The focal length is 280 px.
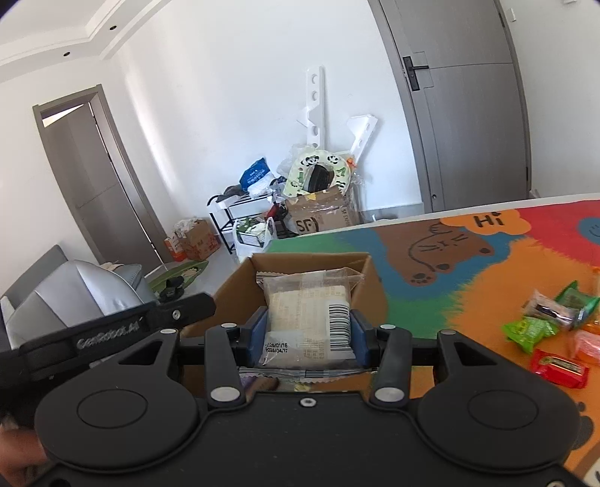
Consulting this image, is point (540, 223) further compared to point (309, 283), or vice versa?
point (540, 223)

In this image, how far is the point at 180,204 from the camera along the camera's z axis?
2.50 metres

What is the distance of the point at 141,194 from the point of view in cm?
233.5

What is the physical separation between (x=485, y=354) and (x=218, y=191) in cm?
243.3

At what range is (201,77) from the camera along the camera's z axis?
68.96 inches

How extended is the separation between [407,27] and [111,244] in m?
2.99

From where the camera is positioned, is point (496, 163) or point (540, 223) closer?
point (540, 223)

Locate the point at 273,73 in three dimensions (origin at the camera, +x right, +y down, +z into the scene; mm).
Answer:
(-230, -1177, 1630)

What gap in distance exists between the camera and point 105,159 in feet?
6.80

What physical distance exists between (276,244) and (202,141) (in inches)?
74.50

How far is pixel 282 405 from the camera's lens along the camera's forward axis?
5.4 cm

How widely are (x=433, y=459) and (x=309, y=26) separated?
1.99m

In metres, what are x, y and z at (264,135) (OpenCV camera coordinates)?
(-0.313, -0.816, 1.903)

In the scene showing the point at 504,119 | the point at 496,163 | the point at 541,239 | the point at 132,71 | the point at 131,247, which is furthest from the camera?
the point at 131,247

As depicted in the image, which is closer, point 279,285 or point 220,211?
point 279,285

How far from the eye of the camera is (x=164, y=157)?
2.25 m

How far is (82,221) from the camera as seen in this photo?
1.79m

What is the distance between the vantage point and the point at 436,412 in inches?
1.87

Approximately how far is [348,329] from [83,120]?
117.60 inches

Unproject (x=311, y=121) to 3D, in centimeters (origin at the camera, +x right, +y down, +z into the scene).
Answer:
(2.0, -78.7, 162.8)

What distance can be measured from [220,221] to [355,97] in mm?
1468

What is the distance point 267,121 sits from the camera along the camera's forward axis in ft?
6.03

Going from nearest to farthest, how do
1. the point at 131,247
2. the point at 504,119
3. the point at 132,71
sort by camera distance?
the point at 504,119 < the point at 132,71 < the point at 131,247
